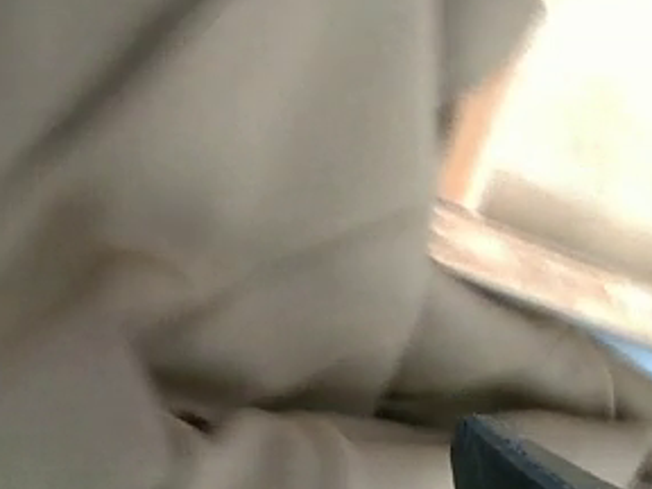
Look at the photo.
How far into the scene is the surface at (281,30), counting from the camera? Somewhere near 20.3 centimeters.
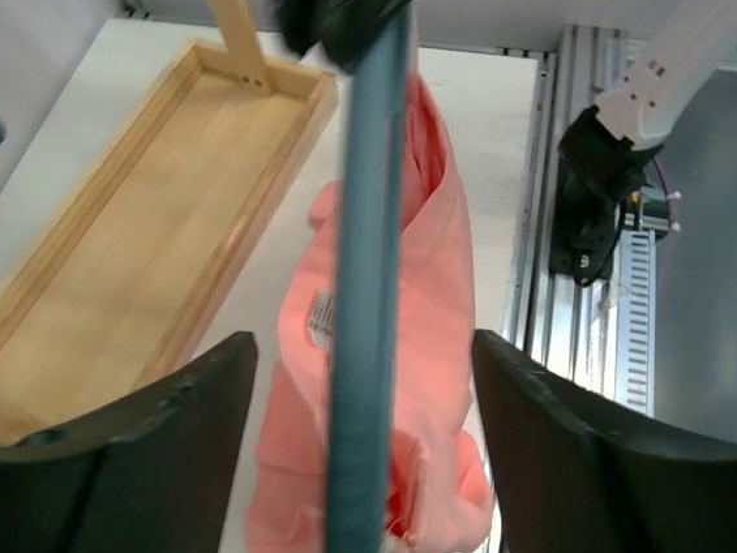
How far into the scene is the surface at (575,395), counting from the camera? Somewhere near 9.5 centimeters.
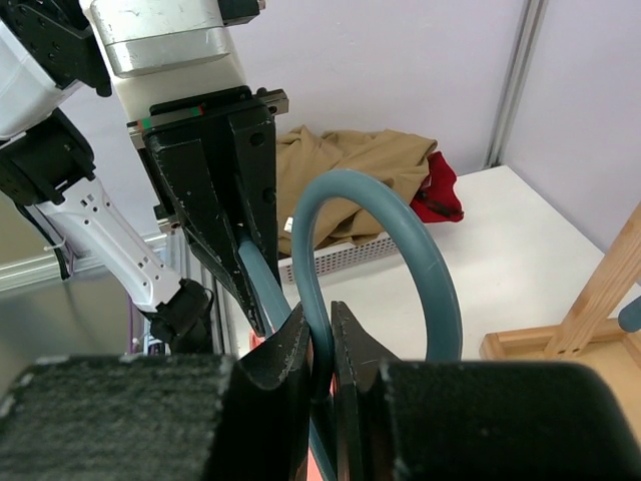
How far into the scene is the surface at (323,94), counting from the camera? Somewhere near 78.8 centimeters.
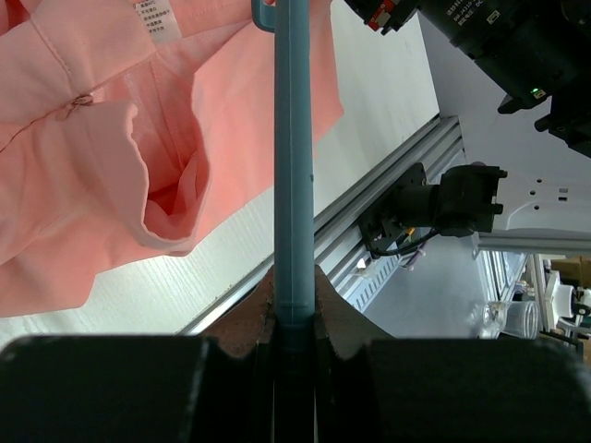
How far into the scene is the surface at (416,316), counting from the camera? Somewhere near 60.6 centimeters.
